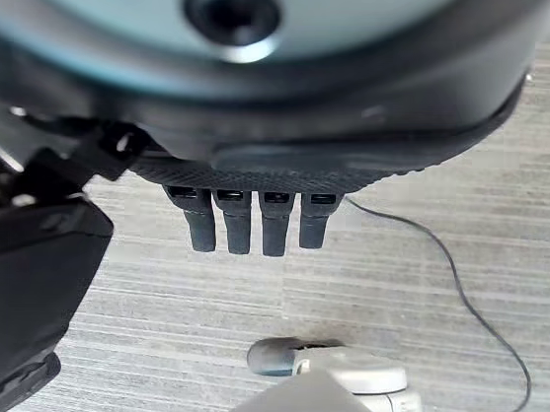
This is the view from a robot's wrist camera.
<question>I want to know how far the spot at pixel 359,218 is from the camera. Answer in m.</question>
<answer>The depth is 0.581 meters.</answer>
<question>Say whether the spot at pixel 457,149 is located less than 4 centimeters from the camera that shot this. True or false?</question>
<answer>False</answer>
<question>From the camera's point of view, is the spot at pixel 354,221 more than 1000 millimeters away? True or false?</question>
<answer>False</answer>
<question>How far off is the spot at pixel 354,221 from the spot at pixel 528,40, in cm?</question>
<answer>About 54.0 centimeters, straight-line.</answer>
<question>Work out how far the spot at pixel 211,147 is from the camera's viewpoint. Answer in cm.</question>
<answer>Roughly 6.7 centimeters.</answer>
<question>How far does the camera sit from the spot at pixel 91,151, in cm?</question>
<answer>Somewhere near 6.7 centimeters.</answer>
